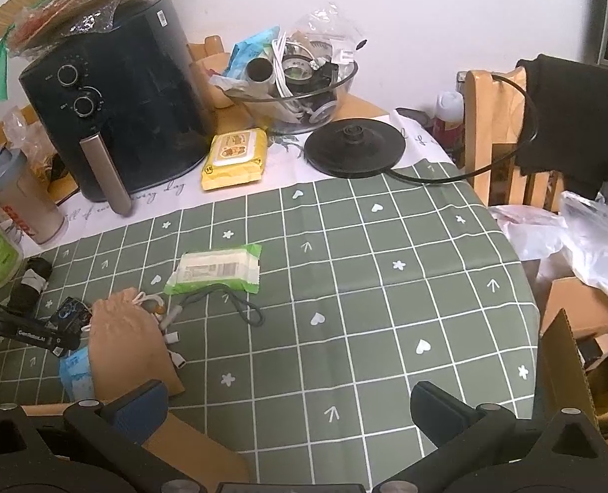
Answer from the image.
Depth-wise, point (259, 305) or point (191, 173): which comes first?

point (259, 305)

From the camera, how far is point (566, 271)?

421 millimetres

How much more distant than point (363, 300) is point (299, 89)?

138 millimetres

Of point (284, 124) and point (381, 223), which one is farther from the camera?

point (284, 124)

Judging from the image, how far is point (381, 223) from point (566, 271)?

273 millimetres

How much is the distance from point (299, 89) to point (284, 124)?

81 millimetres

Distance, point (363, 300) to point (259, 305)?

110 millimetres

